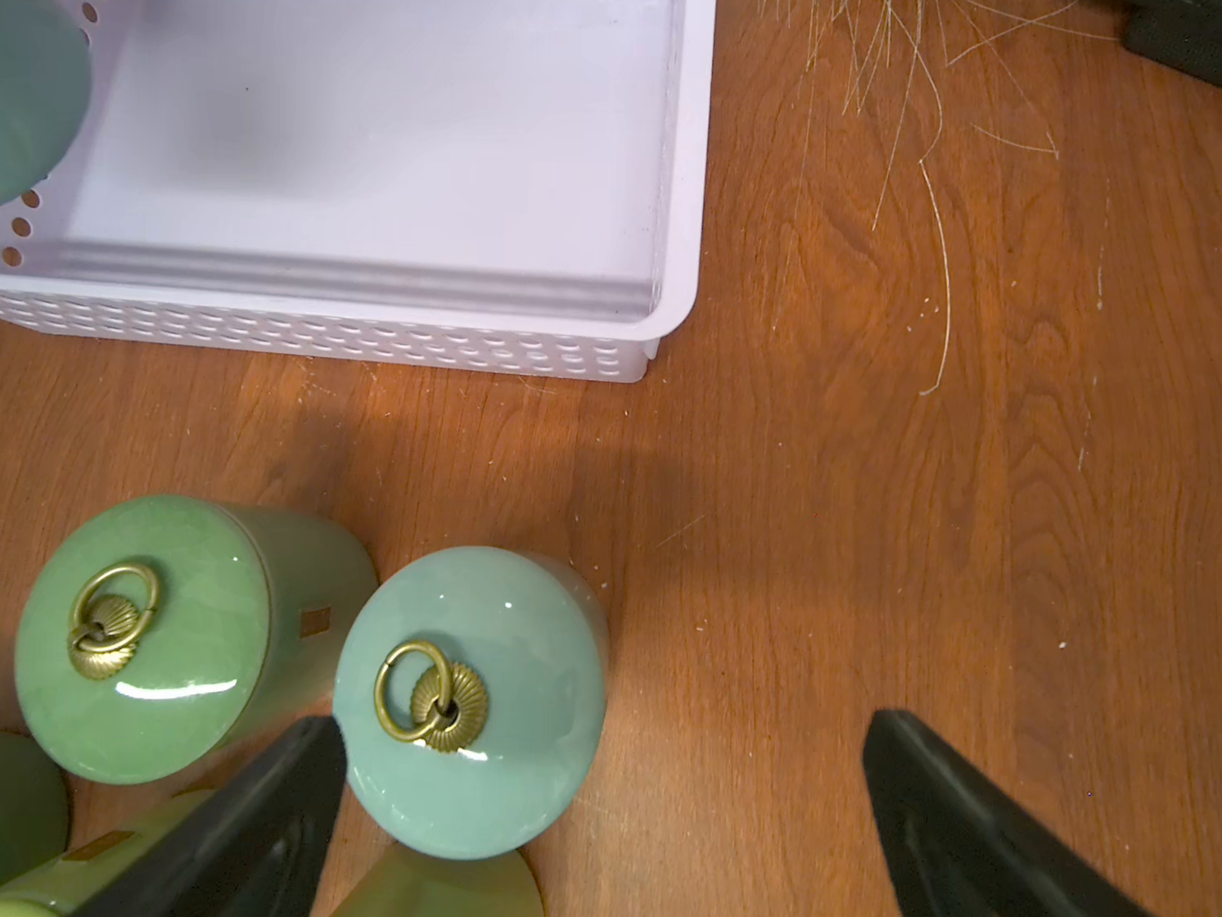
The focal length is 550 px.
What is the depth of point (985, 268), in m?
0.262
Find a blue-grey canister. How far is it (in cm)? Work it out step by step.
Position in the image: (472, 701)
Endpoints: (334, 700), (605, 705)
Apparent size = √((605 - 334)² + (705 - 700)²) = 271 px
Actual size ≈ 7.8 cm
Depth = focal length · actual size / apparent size = 550 · 7.8 / 271 = 15.8 cm
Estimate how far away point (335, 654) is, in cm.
21.1
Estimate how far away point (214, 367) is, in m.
0.270
